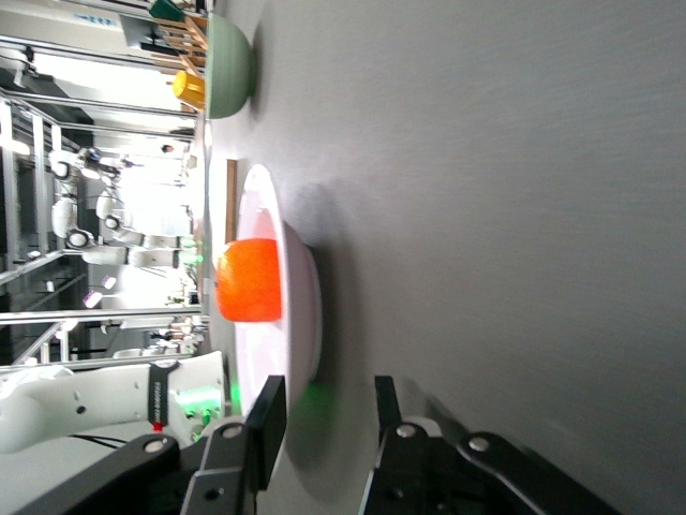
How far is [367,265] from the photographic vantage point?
0.669 feet

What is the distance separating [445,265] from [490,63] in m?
0.07

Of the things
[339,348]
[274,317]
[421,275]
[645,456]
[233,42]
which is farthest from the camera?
[233,42]

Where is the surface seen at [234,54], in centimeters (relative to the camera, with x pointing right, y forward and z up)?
(-13.9, 51.2, 25.5)

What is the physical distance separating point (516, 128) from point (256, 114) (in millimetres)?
455

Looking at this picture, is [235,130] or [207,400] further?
[207,400]

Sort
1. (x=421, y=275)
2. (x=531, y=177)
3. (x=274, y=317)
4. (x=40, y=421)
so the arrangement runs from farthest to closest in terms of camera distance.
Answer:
(x=40, y=421), (x=274, y=317), (x=421, y=275), (x=531, y=177)

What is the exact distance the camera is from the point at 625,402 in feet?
0.28

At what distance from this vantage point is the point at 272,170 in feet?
1.36

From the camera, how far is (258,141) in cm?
49.5

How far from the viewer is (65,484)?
98 millimetres

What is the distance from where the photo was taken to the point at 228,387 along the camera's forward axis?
32.39 inches

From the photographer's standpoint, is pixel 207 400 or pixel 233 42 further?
pixel 207 400

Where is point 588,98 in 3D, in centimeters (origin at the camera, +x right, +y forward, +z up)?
(5.5, 9.4, 3.7)

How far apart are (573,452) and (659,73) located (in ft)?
0.27

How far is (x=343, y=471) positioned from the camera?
0.23 m

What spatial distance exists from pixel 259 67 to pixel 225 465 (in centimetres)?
49.3

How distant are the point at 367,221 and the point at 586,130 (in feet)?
0.39

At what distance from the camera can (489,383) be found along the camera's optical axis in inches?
4.84

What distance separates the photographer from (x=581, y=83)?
0.313 ft

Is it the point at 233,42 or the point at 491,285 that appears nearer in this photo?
the point at 491,285

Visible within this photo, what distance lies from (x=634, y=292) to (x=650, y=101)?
0.04 metres

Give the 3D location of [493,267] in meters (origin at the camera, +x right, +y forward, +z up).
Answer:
(0.043, 0.122, -0.003)
